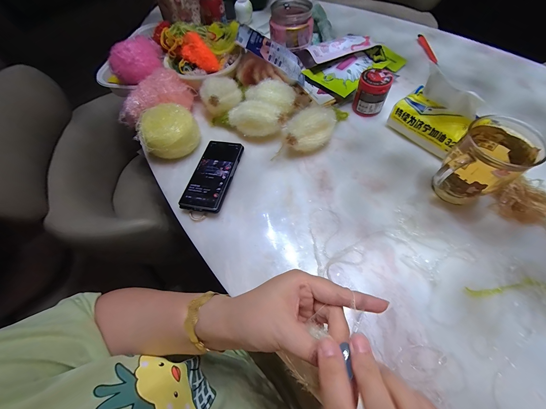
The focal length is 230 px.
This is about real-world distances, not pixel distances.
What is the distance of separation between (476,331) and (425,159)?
0.969 ft

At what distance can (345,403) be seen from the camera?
0.142 m

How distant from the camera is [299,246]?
0.383m

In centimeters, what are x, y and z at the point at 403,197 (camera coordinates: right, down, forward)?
(22.9, -1.1, 40.7)

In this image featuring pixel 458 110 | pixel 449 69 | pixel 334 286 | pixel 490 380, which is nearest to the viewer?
pixel 334 286

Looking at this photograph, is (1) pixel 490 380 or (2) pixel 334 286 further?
(1) pixel 490 380

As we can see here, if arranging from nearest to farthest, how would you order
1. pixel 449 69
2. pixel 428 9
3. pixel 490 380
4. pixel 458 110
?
pixel 490 380, pixel 458 110, pixel 449 69, pixel 428 9

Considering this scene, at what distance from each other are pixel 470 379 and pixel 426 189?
0.908 ft

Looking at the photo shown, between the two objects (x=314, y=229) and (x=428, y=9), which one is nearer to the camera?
(x=314, y=229)

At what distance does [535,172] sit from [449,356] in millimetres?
399

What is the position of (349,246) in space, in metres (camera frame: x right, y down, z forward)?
(0.123, 0.068, 0.376)

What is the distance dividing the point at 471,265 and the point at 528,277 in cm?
7.4

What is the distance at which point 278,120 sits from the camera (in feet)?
1.512

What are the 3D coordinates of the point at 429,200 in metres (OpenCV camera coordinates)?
(0.272, -0.006, 0.406)

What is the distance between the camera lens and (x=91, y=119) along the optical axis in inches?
34.23

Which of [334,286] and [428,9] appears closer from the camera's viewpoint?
[334,286]

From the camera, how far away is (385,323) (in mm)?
323

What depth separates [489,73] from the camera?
1.855 feet

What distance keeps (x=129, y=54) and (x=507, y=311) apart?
82.7 centimetres

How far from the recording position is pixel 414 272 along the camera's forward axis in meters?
0.350

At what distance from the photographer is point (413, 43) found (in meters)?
0.646

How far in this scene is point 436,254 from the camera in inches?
14.10

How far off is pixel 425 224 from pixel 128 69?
2.301 feet
